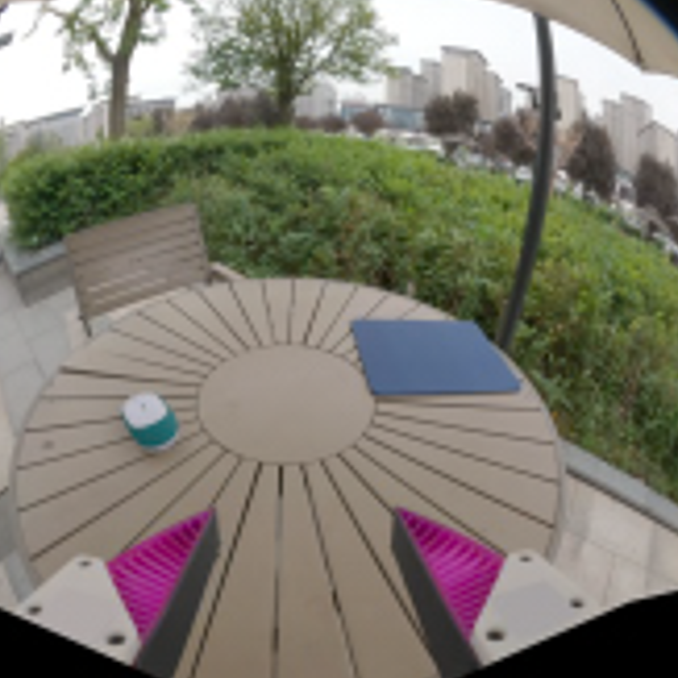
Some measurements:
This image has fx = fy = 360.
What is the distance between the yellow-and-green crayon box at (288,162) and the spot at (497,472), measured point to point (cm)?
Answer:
Not visible.
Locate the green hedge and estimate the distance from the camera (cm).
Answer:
(384,214), 198.2 cm
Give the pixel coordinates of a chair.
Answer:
(147,255)
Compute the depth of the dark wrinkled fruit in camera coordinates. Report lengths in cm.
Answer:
No dark wrinkled fruit visible.
